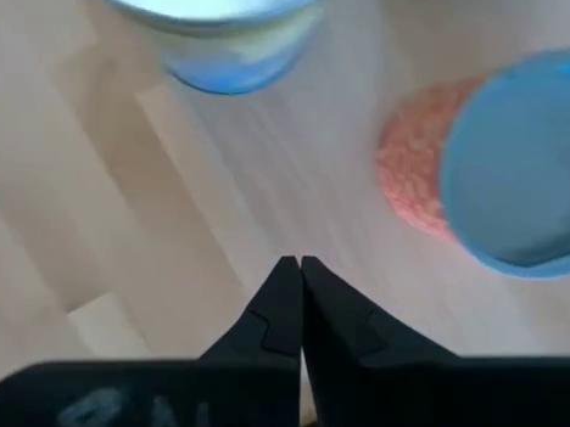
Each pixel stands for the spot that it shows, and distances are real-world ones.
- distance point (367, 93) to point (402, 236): 11.8 centimetres
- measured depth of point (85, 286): 31.3 centimetres
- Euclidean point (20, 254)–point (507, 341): 41.5 centimetres
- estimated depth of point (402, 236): 33.0 centimetres
